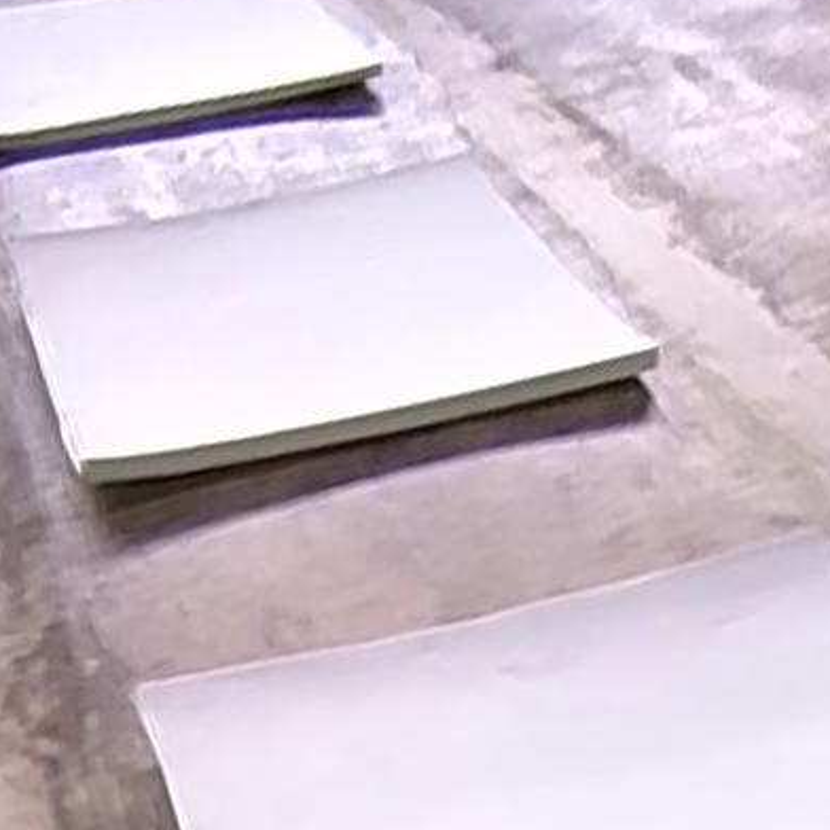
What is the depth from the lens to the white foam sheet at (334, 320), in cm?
85.4
